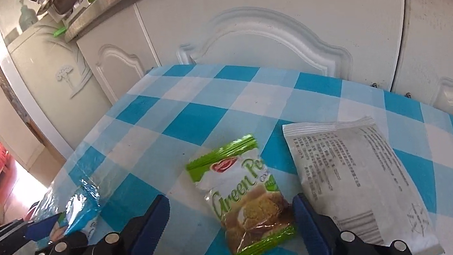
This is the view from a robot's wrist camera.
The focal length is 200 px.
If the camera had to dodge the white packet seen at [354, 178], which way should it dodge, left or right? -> Left.
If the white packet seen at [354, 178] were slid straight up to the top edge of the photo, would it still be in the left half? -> No.
